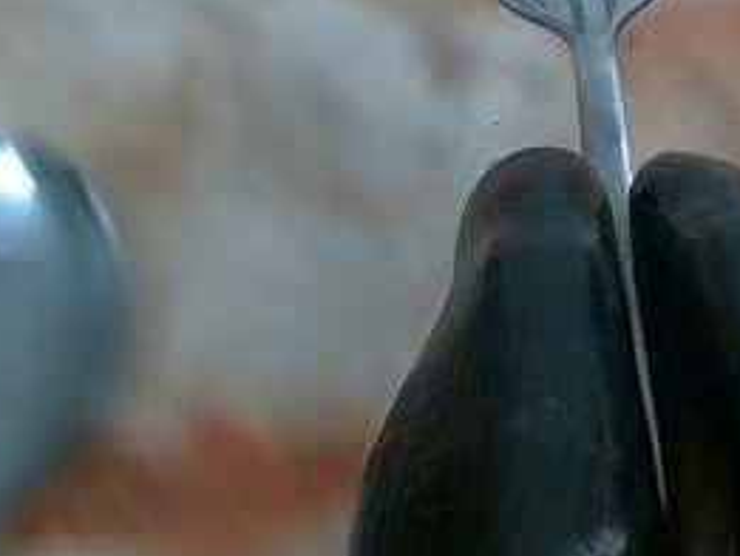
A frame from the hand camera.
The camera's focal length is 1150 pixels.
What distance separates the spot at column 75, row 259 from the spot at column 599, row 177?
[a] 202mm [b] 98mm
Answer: b
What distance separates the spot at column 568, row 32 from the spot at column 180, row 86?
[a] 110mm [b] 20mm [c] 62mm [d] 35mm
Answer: a
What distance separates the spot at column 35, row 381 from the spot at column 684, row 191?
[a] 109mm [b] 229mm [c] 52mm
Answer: a
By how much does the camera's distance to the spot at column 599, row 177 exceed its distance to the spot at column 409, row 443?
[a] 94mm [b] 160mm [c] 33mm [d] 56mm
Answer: c
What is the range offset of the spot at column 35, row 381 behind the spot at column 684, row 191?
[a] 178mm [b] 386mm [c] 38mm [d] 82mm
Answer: d
